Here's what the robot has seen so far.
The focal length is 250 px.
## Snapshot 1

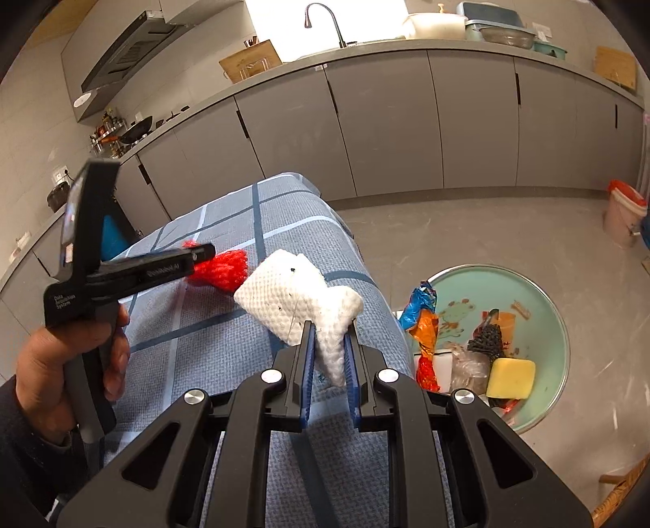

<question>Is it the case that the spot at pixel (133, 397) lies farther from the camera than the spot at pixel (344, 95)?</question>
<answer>no</answer>
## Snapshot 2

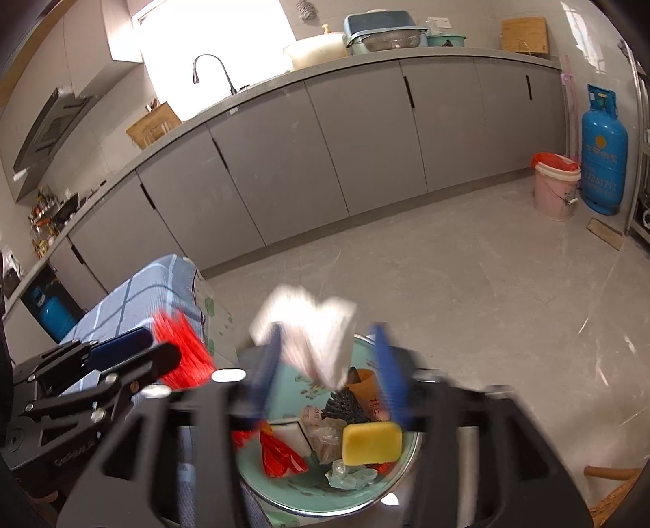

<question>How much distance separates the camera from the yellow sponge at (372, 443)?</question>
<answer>22.1 centimeters</answer>
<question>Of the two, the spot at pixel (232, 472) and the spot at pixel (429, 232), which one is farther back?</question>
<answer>the spot at pixel (429, 232)</answer>
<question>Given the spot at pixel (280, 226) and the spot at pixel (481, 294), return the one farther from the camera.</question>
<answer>the spot at pixel (280, 226)</answer>
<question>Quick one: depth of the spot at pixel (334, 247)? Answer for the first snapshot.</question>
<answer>24.2 centimeters</answer>
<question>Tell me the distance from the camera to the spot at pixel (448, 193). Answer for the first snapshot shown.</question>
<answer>106.9 centimeters</answer>
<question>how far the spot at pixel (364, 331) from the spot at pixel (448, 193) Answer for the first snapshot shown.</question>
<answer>114.2 centimeters</answer>
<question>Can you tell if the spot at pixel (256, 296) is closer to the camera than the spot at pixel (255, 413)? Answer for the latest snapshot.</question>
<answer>no</answer>
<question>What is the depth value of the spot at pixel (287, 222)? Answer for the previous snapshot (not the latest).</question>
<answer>29.8 centimeters</answer>
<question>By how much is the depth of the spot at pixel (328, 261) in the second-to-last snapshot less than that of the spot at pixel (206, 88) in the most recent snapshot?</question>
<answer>89.0 centimeters</answer>
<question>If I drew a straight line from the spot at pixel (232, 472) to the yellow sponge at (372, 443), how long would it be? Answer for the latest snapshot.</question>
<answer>24.2 centimeters</answer>
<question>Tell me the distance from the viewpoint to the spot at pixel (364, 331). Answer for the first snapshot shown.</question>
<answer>16.0 centimeters</answer>
